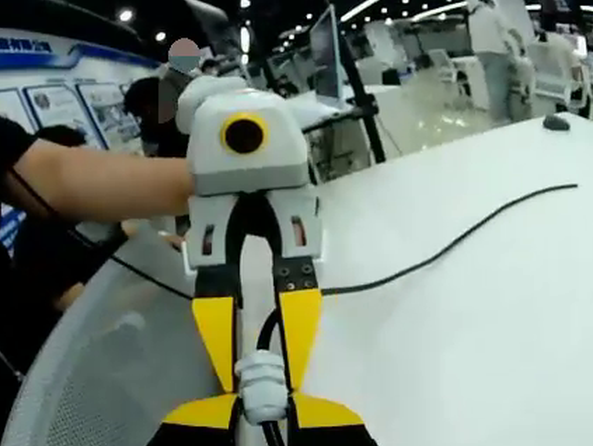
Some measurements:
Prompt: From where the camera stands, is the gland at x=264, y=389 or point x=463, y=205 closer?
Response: The gland at x=264, y=389.

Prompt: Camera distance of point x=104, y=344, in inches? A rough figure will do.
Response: 8 inches.

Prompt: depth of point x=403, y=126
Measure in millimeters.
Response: 1970 millimeters.

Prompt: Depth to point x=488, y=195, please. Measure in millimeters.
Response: 410 millimeters.

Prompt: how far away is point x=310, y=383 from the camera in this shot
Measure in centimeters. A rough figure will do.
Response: 25 centimeters.

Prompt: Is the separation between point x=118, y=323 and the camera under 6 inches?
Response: No.

